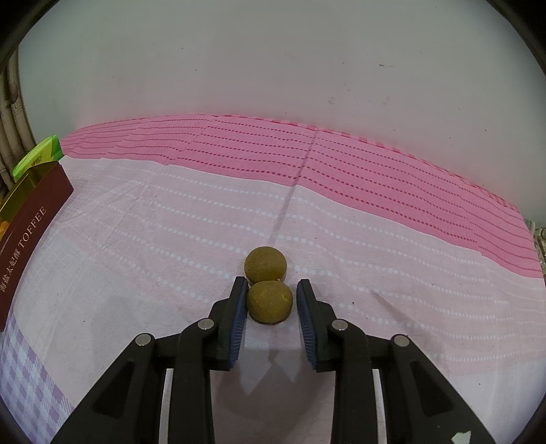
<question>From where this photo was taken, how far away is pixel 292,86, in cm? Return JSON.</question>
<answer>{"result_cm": 24.1}</answer>
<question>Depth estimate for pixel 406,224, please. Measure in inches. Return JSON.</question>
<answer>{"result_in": 6.7}</answer>
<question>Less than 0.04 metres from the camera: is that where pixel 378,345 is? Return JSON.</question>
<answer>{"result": false}</answer>
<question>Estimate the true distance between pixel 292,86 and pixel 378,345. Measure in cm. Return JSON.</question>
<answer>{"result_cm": 30.0}</answer>
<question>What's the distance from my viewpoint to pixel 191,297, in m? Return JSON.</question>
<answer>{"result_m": 0.120}</answer>
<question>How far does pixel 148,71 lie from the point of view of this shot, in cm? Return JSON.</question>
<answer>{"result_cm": 24.9}</answer>
